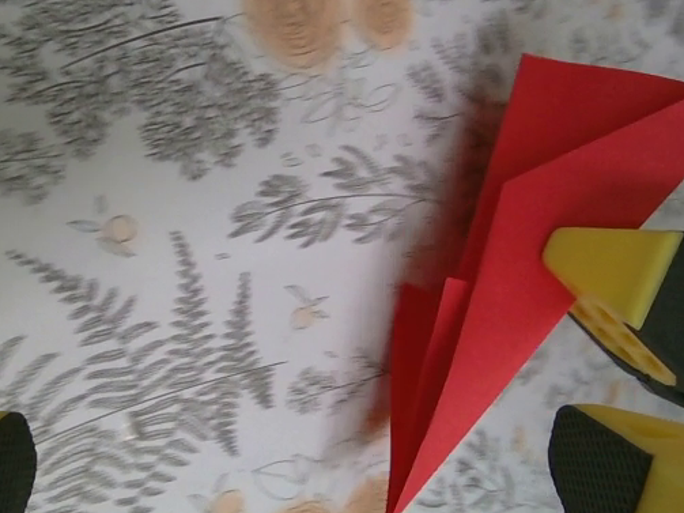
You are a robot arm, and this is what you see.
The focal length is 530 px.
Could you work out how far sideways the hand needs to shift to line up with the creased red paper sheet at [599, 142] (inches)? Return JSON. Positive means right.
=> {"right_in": 4.5}
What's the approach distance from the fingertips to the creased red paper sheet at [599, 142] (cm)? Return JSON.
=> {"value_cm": 11.9}
